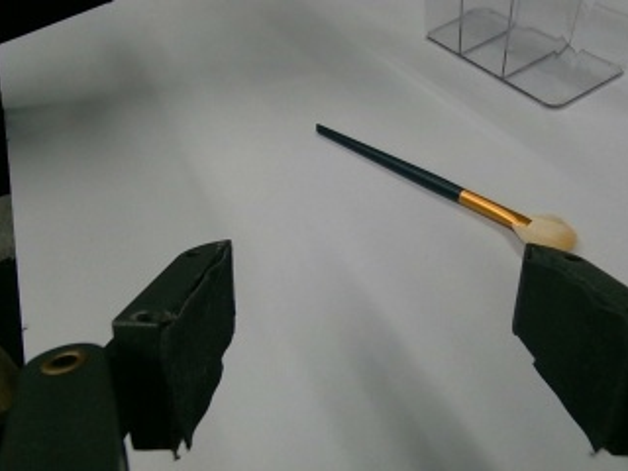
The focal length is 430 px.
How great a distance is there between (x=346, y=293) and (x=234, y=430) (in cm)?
7.5

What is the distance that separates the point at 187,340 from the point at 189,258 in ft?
0.070

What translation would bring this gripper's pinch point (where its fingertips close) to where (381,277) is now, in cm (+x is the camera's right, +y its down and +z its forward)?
(1.8, 1.3, 8.8)

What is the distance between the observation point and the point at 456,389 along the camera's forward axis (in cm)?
16.2

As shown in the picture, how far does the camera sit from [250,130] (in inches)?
11.61

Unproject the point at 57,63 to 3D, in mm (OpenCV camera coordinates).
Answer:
(-247, -166, 421)

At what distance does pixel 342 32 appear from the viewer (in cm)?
35.0

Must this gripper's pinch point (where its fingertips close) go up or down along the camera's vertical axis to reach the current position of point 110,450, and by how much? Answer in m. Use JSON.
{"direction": "down", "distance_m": 0.018}

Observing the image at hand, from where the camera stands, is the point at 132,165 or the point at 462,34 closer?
the point at 462,34

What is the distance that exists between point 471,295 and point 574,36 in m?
0.167

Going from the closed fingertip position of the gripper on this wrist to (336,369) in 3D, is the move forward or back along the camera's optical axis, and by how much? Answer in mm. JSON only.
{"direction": "forward", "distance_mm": 66}

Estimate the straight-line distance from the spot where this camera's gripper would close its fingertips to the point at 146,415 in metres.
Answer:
0.063

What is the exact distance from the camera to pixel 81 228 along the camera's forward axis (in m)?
0.270

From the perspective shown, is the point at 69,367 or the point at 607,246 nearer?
the point at 69,367

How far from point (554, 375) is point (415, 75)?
9.88 inches

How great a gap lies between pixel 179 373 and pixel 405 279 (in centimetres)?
14.1

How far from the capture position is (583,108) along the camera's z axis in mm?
237

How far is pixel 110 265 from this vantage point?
0.245 m

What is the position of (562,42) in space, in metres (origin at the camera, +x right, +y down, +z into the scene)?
(0.143, -0.111, 0.238)

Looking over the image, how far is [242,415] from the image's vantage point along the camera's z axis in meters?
0.176

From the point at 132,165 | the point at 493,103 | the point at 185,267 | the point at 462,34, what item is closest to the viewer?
the point at 185,267

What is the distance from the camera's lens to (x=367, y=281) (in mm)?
201

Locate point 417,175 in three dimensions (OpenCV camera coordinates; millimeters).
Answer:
(55, -32, 227)

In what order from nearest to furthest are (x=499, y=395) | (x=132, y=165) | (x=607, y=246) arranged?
(x=499, y=395)
(x=607, y=246)
(x=132, y=165)

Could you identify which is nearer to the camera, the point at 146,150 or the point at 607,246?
the point at 607,246

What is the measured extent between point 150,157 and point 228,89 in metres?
0.084

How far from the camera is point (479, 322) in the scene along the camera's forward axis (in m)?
0.176
